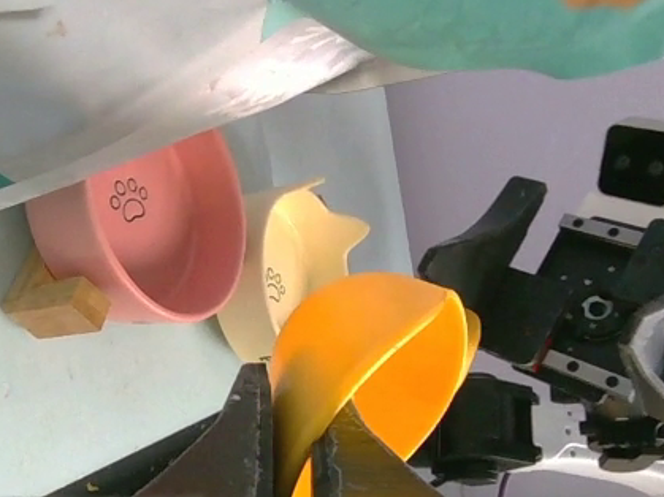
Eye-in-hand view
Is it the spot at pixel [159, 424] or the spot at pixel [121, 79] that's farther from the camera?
The spot at pixel [159, 424].

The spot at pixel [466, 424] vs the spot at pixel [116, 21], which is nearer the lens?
That would be the spot at pixel [116, 21].

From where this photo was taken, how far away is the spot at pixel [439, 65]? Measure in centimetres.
It's about 11.4 centimetres away.

